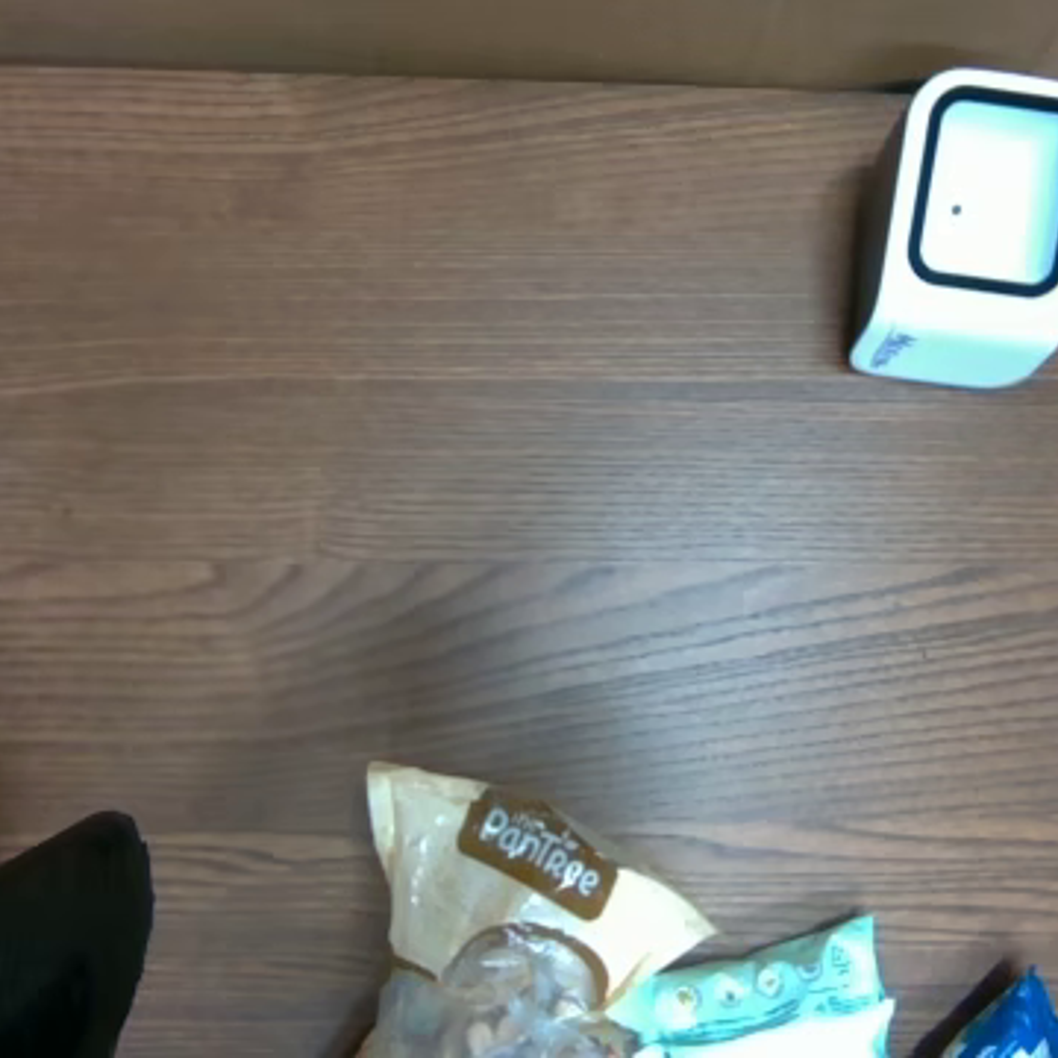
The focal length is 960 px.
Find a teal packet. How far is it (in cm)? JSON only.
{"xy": [809, 980], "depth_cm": 40.5}
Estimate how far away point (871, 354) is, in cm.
45.9
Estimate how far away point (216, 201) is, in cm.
47.7
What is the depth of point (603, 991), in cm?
39.4
